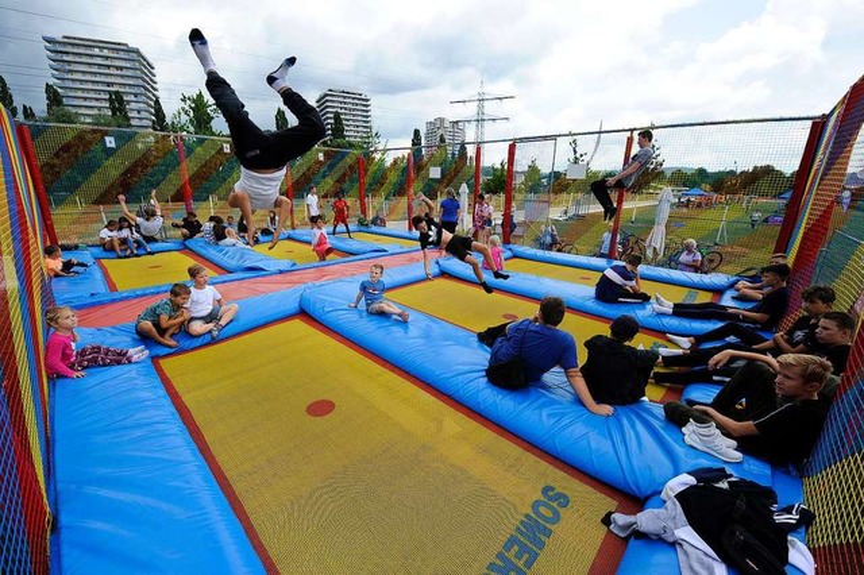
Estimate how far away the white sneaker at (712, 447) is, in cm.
211.7
